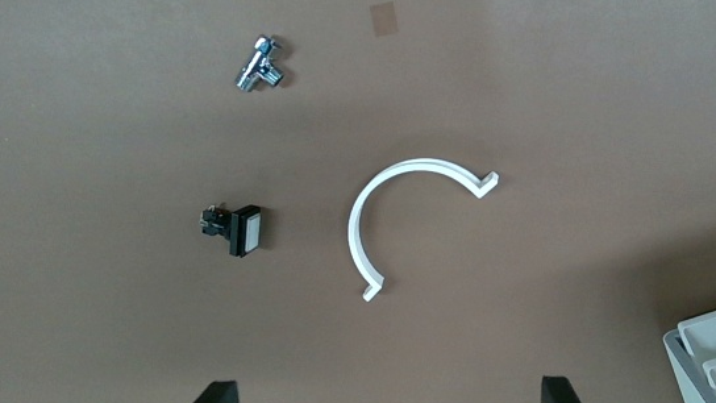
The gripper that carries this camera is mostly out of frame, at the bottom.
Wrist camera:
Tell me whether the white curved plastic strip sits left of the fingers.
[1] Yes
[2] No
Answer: [2] No
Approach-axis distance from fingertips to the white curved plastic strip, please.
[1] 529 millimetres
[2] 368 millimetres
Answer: [2] 368 millimetres
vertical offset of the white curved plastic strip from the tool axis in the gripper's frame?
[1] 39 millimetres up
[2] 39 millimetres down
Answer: [1] 39 millimetres up
